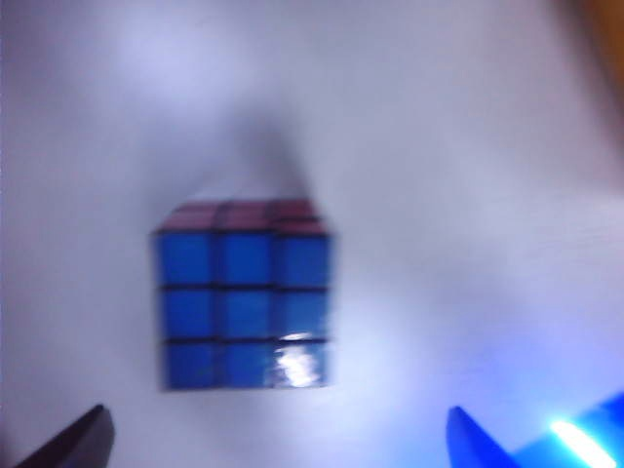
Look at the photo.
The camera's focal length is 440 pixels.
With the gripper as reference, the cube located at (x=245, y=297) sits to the left.
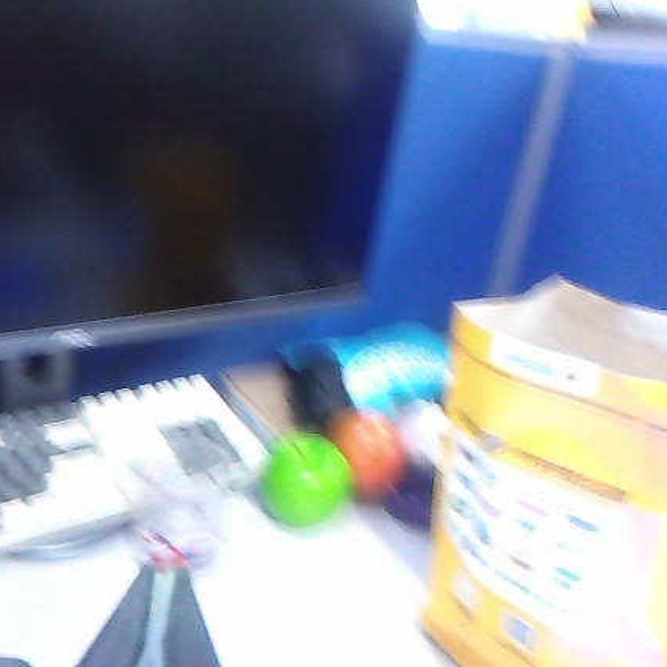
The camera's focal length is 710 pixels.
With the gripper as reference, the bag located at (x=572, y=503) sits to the right.
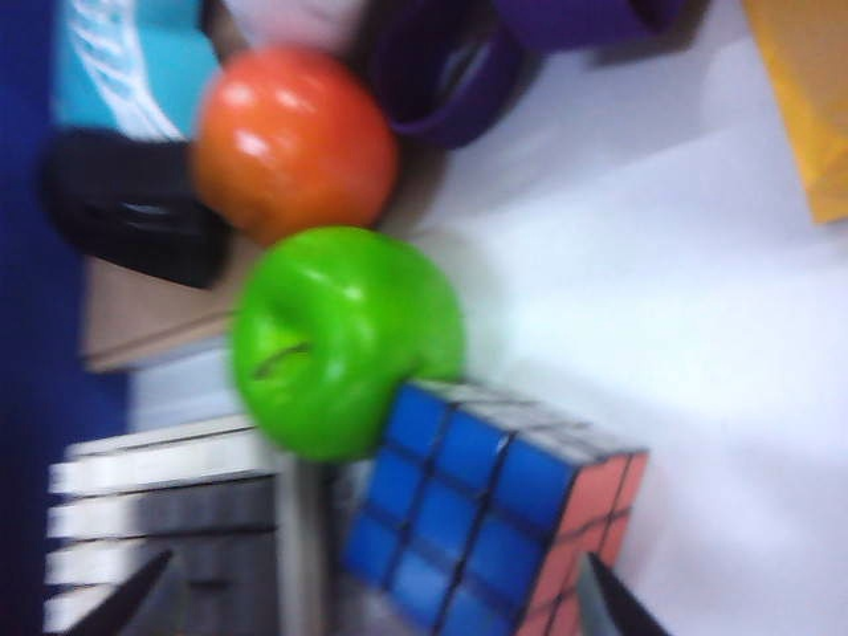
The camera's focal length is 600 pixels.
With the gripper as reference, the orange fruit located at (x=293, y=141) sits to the left.
